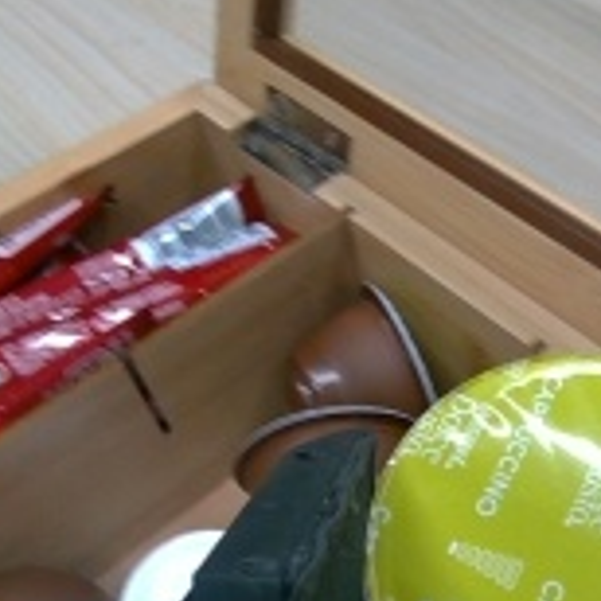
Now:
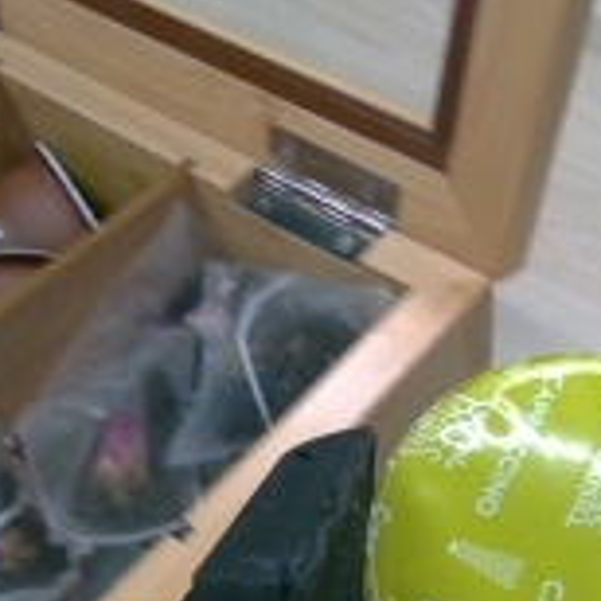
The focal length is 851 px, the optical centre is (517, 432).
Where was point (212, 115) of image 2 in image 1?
[563, 296]
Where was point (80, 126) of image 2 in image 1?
[425, 285]
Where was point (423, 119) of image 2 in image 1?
out of view
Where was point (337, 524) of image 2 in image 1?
on the gripper
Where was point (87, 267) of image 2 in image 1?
hidden
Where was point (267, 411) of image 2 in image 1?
out of view
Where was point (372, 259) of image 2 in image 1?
out of view
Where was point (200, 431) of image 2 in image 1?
out of view
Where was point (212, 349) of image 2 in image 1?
hidden
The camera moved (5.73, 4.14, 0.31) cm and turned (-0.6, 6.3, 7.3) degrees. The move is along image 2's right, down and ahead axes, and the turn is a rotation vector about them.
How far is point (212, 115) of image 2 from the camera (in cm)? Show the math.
Same point in image 1: (563, 296)
Lens distortion: small
Corrected for the turn = (563, 296) rotated by (0.6, -6.3, -7.3) degrees = (451, 288)
Disparity in x = 451 − 212 = 239 px
Pixels from centre = 451 − 517 = -66 px
Depth = (focal length × move right − pixels from centre × move ahead) / disparity = (851 × 5.73 − (-66) × 0.31) / 239 = (4876.23 − (-20.46)) / 239 = 4896.69 / 239 = 20.5 cm
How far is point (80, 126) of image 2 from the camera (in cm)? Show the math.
Same point in image 1: (425, 285)
Lens distortion: small
Corrected for the turn = (425, 285) rotated by (0.6, -6.3, -7.3) degrees = (310, 292)
Disparity in x = 310 − 80 = 230 px
Pixels from centre = 310 − 517 = -207 px
Depth = (focal length × move right − pixels from centre × move ahead) / disparity = (851 × 5.73 − (-207) × 0.31) / 230 = (4876.23 − (-64.17)) / 230 = 4940.4 / 230 = 21.5 cm
